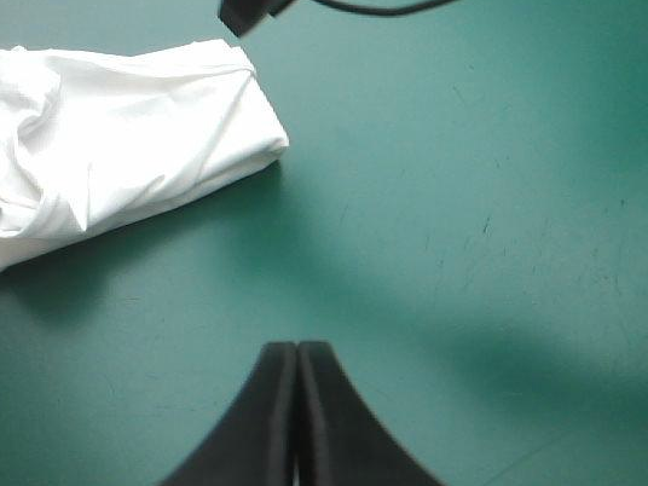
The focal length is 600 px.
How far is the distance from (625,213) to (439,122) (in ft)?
0.557

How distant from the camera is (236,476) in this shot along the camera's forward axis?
0.072 meters

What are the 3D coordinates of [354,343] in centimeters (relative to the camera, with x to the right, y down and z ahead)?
(2.1, 6.9, 41.2)

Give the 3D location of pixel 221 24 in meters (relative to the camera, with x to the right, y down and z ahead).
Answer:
(-0.095, -0.204, 0.551)

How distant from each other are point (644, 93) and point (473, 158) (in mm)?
212

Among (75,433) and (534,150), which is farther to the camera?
(534,150)

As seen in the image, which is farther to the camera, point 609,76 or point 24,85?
point 609,76

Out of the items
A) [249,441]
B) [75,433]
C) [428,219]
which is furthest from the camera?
[428,219]

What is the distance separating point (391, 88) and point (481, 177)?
4.59 inches

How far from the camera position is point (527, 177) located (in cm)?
51.5

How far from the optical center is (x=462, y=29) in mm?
602

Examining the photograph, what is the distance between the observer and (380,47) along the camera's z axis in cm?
57.0

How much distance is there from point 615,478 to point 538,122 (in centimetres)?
30.1

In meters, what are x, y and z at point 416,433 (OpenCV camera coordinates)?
(0.058, 0.121, 0.388)

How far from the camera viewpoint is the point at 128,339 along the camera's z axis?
15.25 inches

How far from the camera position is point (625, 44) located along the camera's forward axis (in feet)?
2.069

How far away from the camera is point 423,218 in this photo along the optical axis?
18.75 inches

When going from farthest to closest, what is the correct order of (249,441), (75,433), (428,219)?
1. (428,219)
2. (75,433)
3. (249,441)

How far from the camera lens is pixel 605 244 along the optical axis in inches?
19.34

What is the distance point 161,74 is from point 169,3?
6.76 inches

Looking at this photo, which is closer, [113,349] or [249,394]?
[249,394]

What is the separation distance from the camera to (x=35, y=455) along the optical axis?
0.344m

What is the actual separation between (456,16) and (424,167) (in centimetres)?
20.6
